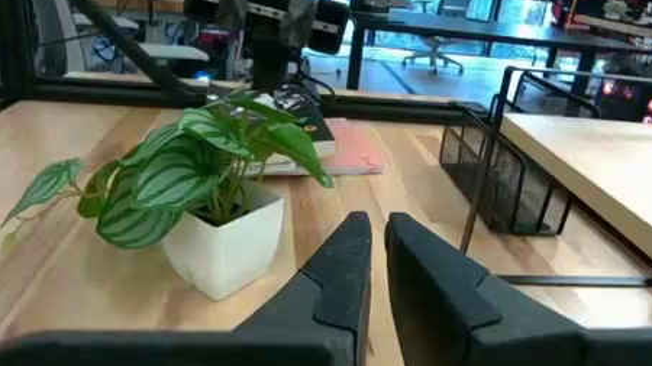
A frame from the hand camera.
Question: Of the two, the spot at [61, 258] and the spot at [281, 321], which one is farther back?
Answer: The spot at [61, 258]

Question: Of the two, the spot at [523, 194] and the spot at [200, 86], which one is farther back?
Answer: The spot at [200, 86]

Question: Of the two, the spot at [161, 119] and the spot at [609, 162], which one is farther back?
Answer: The spot at [161, 119]

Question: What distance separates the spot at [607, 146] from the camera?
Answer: 287 mm

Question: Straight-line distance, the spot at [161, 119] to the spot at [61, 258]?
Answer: 352 mm

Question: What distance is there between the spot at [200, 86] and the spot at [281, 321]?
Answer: 803 mm

